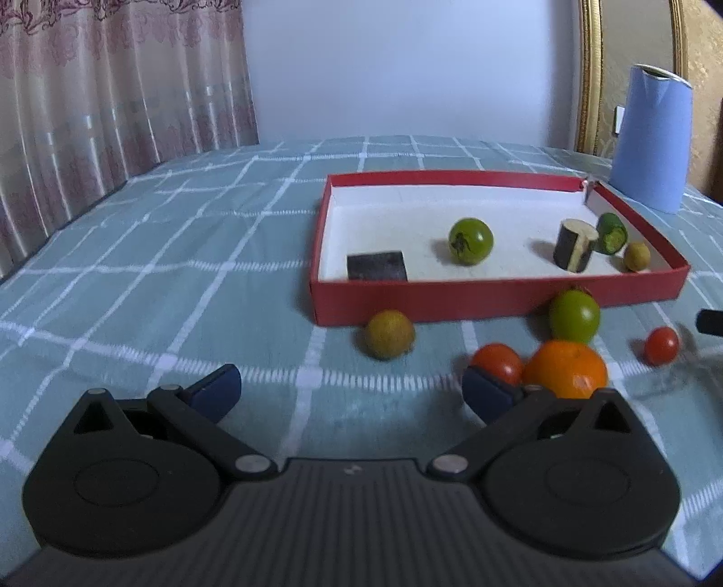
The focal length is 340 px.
Depth estimate for the spot at pixel (70, 336), please. A rough figure will do.
19 centimeters.

Are the camera and the spot at pixel (421, 363) separated by more than 40 centimeters? Answer yes or no.
No.

Please compute the straight-line distance between the spot at pixel (494, 367) and the spot at pixel (448, 205). A rough figure will do.
22 centimeters.

The spot at pixel (157, 407) is how far from the camera? A rough figure will do.
8 centimeters.

Is the spot at pixel (272, 133) more than 300 centimeters from where the picture was taken? Answer yes or no.
No.

How far does the spot at pixel (402, 266) sit from the spot at pixel (157, 407)? A rough figure will do.
14 centimeters.

Distance of the spot at pixel (448, 205) from the lens? A rough figure will do.
33 centimeters.

Estimate how far from the lens the spot at pixel (402, 266) is. A rough figure will do.
19 centimeters.

